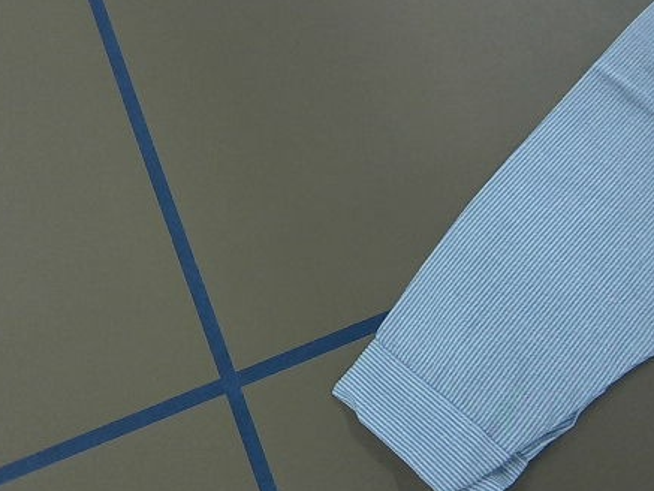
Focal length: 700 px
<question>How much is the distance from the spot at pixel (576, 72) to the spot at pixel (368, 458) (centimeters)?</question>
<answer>29.5 cm</answer>
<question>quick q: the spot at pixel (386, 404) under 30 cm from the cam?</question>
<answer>no</answer>
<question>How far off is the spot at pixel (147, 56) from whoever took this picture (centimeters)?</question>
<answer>49.6 cm</answer>
